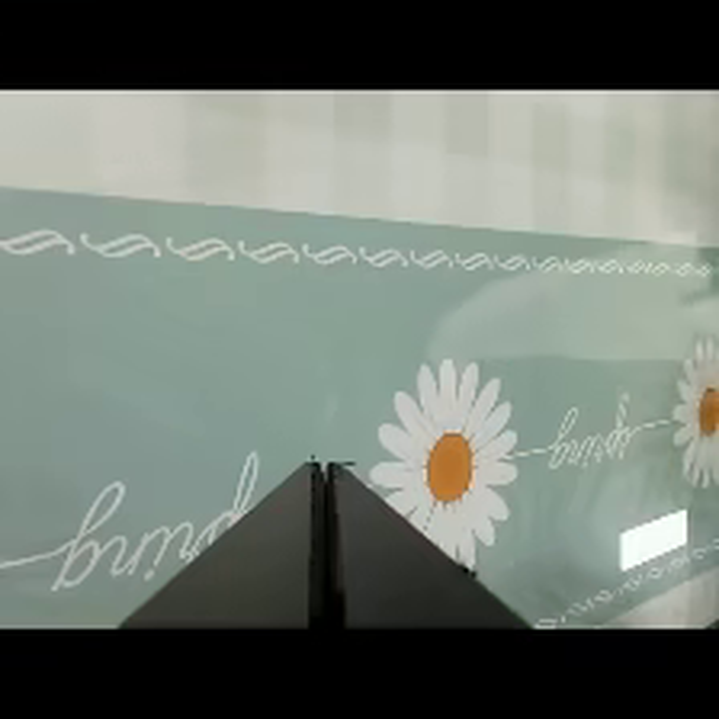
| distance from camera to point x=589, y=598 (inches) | 20 |
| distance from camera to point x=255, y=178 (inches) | 13 |
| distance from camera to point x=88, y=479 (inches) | 11 |
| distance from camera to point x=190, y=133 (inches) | 12 |
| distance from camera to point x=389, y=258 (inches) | 15 |
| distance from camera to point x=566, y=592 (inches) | 19 |
